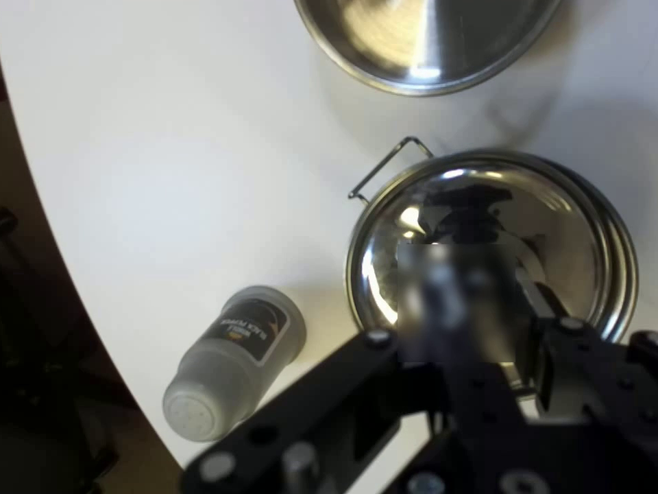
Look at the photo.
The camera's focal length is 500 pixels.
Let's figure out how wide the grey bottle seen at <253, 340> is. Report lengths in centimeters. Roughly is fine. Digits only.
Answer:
4
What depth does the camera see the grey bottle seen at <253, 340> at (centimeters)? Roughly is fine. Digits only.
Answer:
22
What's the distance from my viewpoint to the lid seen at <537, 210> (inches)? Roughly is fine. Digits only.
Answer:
7
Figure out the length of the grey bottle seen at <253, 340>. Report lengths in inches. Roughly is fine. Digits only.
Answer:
3
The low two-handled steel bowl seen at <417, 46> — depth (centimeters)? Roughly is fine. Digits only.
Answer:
19
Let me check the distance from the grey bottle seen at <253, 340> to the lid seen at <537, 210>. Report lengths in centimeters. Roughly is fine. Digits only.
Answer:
13
